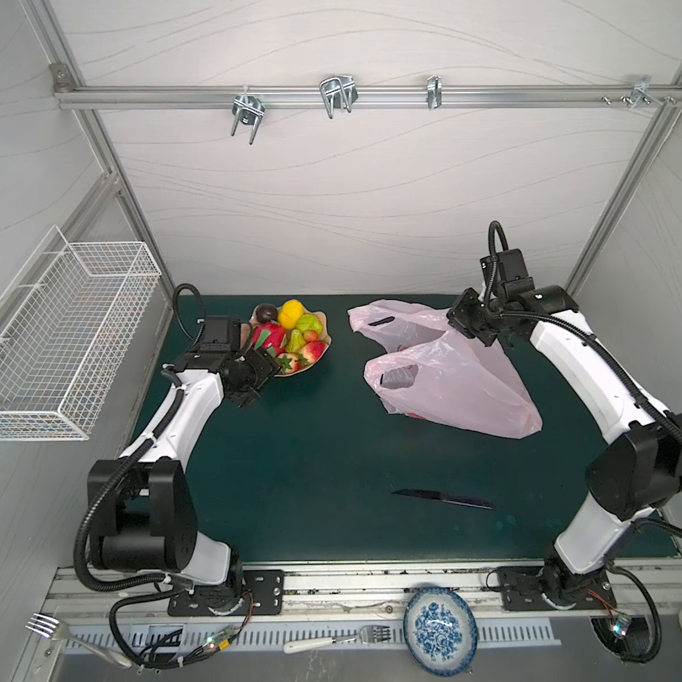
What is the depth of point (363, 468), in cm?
91.3
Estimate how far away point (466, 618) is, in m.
0.690
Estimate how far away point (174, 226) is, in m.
1.071
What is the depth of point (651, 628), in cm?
71.7
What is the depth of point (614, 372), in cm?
51.6
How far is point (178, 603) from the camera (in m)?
0.738
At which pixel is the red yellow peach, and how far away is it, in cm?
(315, 348), 103.0 cm
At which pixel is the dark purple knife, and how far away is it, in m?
(450, 498), 0.869 m
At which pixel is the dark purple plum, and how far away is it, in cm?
(266, 313), 109.1 cm
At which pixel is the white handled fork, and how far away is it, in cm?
(367, 633), 71.4 cm
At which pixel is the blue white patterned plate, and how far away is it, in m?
(440, 631), 0.708 m
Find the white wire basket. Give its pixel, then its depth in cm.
(88, 299), 78.9 cm
